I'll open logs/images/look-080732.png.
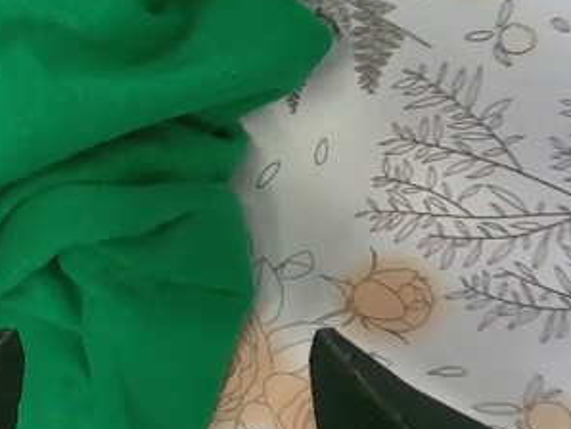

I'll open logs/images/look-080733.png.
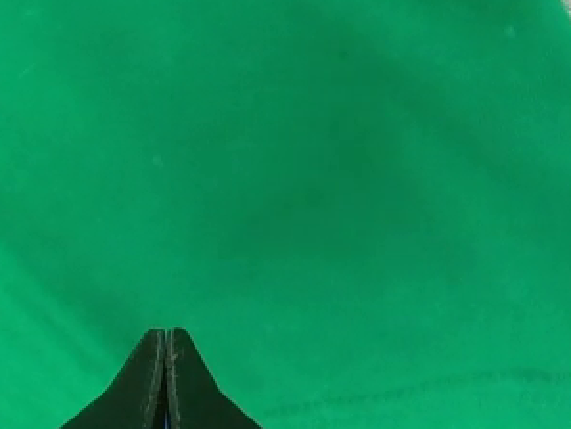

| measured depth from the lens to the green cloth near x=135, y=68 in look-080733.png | 0.153 m. |
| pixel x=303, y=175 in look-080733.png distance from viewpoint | 0.160 m. |
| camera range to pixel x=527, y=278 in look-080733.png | 0.163 m. |
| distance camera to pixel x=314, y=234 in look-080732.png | 0.191 m. |
